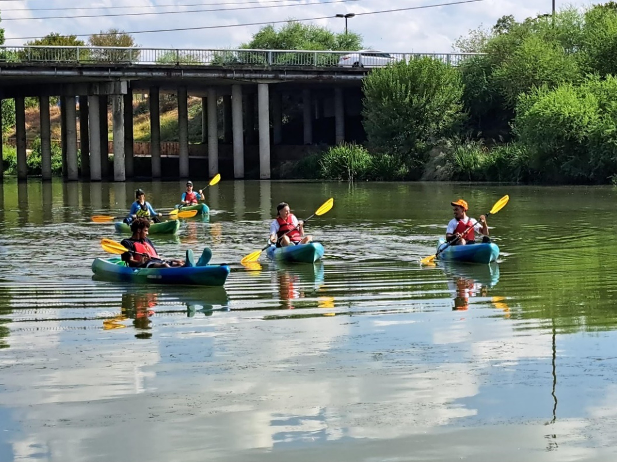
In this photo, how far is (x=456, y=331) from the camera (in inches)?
440

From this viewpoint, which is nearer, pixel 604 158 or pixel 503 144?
pixel 604 158

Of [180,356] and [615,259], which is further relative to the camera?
[615,259]

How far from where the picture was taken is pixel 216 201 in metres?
38.7

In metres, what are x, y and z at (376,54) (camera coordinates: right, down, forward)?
(3.59, -9.27, 58.57)

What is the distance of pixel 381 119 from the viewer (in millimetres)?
53980

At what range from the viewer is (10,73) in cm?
4889

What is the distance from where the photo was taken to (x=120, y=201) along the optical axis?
126 feet

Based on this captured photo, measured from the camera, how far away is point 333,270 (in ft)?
56.2

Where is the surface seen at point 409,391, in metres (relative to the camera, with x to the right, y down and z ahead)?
(0.78, 1.24, 8.63)

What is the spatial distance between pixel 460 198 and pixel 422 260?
20.4m

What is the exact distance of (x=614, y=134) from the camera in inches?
1711

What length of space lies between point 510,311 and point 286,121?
6525 centimetres

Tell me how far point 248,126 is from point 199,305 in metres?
56.6

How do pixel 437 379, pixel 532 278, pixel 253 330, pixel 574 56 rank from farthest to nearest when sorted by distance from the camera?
1. pixel 574 56
2. pixel 532 278
3. pixel 253 330
4. pixel 437 379

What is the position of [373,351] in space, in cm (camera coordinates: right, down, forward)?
(59, 109, 1013)

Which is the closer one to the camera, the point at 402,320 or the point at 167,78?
the point at 402,320

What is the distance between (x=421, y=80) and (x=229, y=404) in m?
46.0

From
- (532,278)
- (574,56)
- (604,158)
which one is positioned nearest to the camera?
(532,278)

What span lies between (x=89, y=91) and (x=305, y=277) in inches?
1560

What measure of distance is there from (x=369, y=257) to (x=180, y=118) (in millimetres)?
43239

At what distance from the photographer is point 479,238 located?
21.7m

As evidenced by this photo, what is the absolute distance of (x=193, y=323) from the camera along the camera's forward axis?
12.1 meters
